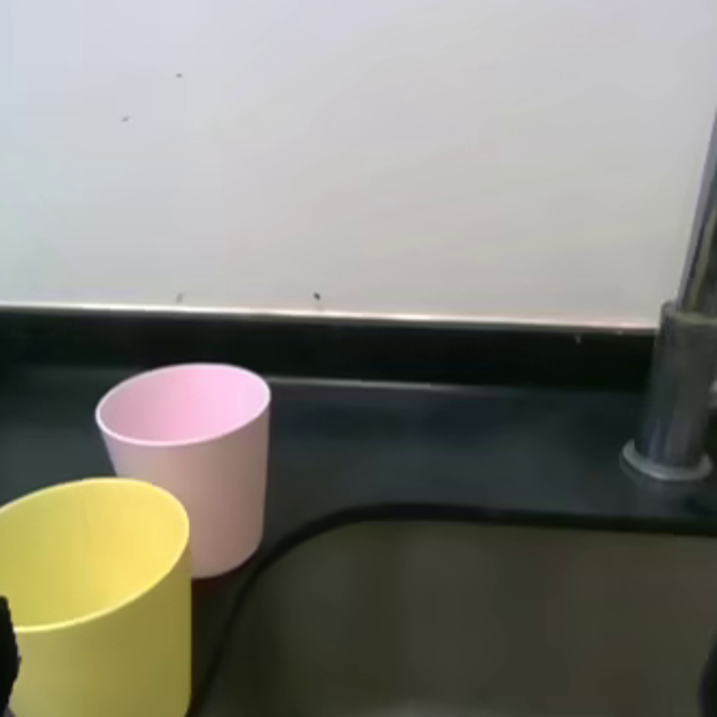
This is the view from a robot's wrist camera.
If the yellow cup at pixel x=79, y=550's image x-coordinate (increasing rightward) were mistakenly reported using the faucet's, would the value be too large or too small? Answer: Too large.
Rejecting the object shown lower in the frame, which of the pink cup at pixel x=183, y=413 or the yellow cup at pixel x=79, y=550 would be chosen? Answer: The pink cup.
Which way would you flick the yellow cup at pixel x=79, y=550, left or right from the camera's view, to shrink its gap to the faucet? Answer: Right.
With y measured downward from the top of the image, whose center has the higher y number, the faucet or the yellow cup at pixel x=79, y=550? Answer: The yellow cup.
